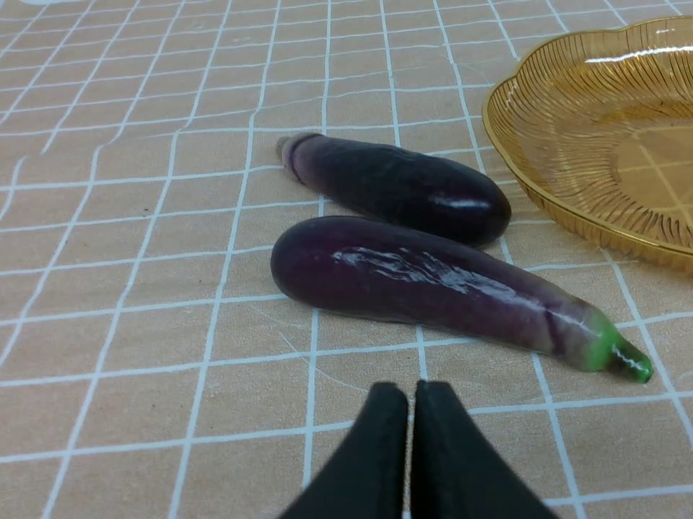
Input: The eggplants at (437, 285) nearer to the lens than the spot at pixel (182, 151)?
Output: yes
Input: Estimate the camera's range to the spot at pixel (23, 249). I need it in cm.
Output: roughly 37.6 centimeters
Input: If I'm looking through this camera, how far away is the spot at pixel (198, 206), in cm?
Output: roughly 39.0 centimeters
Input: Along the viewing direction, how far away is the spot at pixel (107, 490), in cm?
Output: roughly 25.5 centimeters
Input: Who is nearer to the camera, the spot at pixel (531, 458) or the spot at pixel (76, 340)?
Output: the spot at pixel (531, 458)
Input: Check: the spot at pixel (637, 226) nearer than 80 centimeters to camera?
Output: yes
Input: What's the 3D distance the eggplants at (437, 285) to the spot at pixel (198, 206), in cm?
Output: roughly 17.9 centimeters
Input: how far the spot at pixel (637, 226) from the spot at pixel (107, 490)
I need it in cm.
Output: roughly 27.5 centimeters
